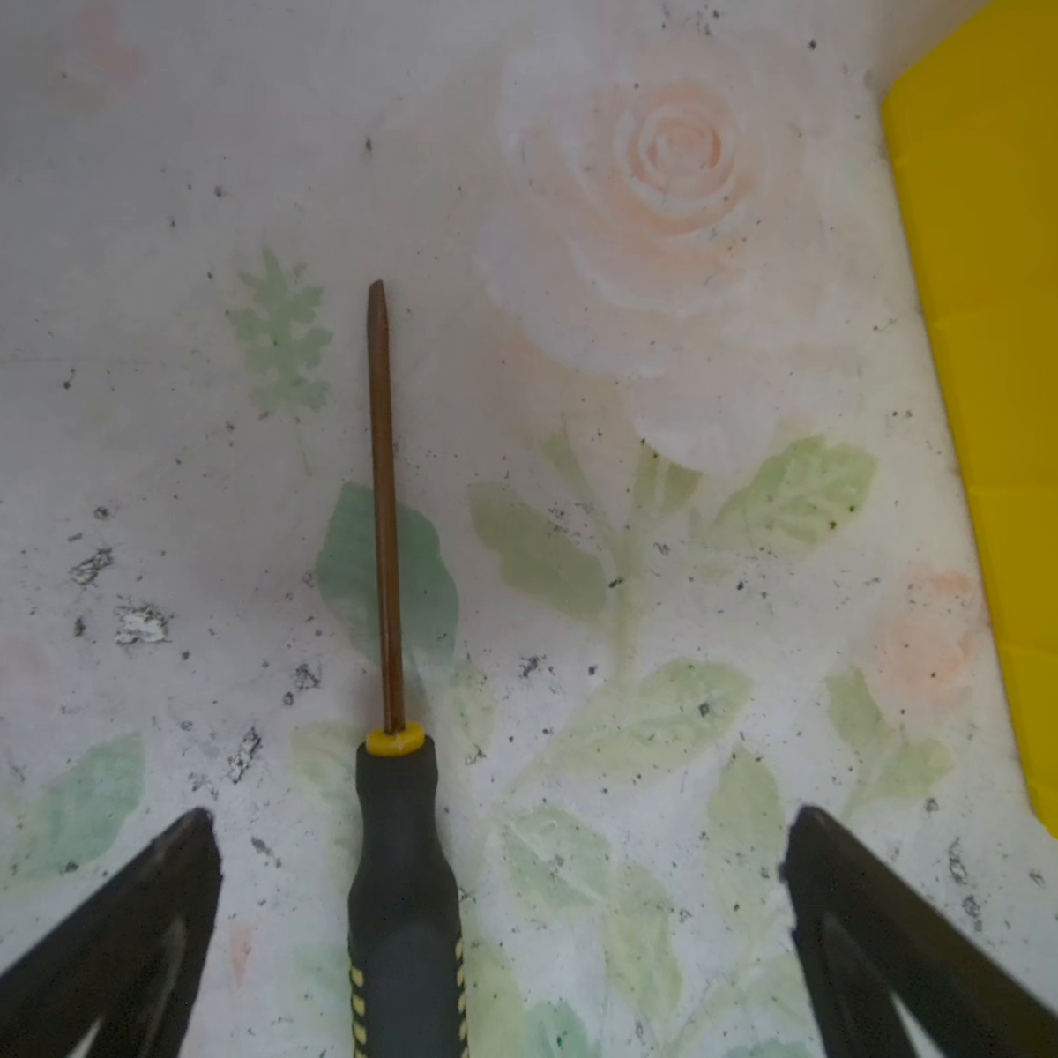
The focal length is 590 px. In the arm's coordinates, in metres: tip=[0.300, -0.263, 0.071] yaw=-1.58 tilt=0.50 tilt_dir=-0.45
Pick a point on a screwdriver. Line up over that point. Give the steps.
Screwdriver: pixel (406, 927)
Going straight down, the gripper lands at: (453, 725)
Error right in the picture ≈ -0.013 m
Error up in the picture ≈ -0.033 m
Picture right, in the arm's axes = (cos(yaw), sin(yaw)) = (cos(-1.58), sin(-1.58)) = (-0.009, -1.000)
Picture up, in the arm's axes = (-sin(yaw), cos(yaw)) = (1.000, -0.009)
Move = error right · picture right + error up · picture up = -0.013 · (-0.009, -1.000) + (-0.033) · (1.000, -0.009) = (-0.033, 0.013) m
Target = tip + move = (0.300, -0.263) + (-0.033, 0.013) = (0.267, -0.250) m
Distance to move = √((-0.033)² + 0.013²) = 0.035 m
Already lined up (within 0.02 m)? 0.035 ≥ 0.02, so no
